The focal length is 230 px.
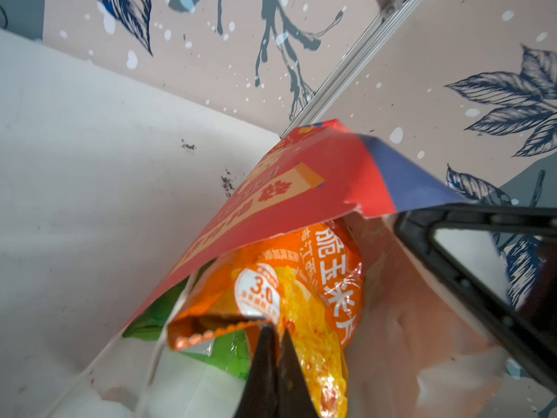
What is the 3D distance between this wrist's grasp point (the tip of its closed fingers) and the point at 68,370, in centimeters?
18.3

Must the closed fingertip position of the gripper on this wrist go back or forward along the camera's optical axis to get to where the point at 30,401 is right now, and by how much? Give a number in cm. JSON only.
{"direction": "forward", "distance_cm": 5.9}

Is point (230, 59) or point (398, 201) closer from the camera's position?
point (398, 201)

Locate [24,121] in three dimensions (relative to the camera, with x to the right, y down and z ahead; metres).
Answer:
(-0.280, -0.090, 0.248)

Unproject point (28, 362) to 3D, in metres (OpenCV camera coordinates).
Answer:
(-0.176, 0.101, 0.162)

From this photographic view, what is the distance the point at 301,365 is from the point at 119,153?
335 millimetres

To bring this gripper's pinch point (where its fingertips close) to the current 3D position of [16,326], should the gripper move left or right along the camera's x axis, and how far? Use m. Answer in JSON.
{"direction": "left", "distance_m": 0.188}

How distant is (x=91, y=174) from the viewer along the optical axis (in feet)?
0.874

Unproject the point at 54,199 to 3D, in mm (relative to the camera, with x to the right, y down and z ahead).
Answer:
(-224, -9, 228)

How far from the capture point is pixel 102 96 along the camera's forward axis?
1.124ft

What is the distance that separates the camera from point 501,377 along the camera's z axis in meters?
0.093

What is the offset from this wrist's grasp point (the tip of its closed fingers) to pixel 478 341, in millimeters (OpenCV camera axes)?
(84, 1, 2)

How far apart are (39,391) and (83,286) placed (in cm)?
7.1

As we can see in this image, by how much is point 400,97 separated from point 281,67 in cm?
28.8

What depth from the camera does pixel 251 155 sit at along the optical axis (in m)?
0.536

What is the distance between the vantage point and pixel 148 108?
39.5 cm

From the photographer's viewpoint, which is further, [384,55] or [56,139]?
[384,55]

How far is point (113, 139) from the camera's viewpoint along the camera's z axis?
31.2 cm

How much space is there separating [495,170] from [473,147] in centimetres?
5.3

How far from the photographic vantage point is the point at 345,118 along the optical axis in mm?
642

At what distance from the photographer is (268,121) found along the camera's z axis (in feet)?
2.209

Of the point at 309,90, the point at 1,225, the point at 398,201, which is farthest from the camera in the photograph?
the point at 309,90

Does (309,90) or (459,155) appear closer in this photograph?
(459,155)

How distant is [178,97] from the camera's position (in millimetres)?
474

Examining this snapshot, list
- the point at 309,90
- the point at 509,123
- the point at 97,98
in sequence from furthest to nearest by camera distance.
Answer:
the point at 309,90, the point at 509,123, the point at 97,98

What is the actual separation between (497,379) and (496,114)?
1.690 ft

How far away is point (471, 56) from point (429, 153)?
181 mm
